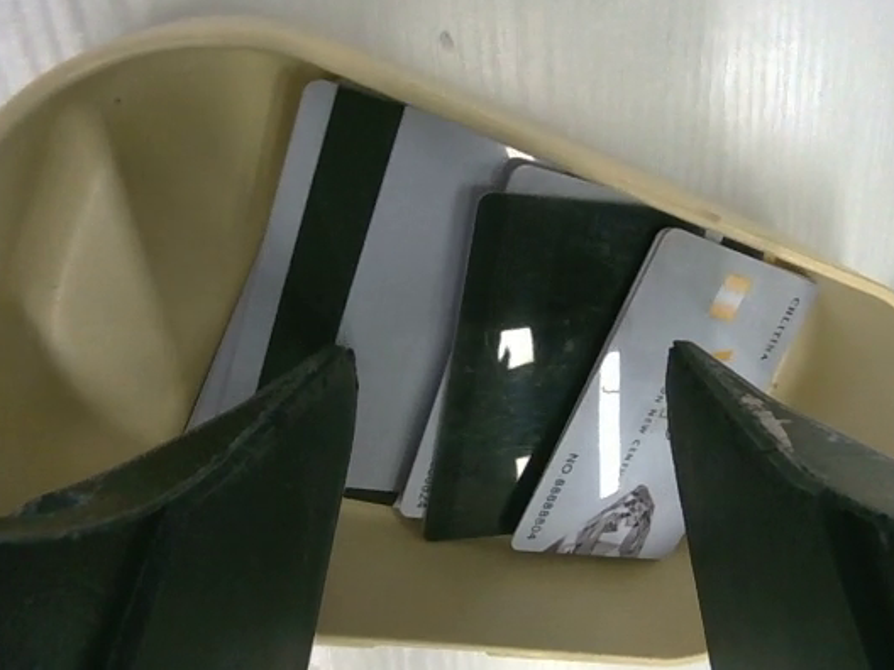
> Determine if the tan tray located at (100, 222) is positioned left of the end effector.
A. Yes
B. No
A.
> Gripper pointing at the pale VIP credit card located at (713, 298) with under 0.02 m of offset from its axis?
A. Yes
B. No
B.
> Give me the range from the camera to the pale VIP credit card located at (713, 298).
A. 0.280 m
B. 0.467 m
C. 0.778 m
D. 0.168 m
D.
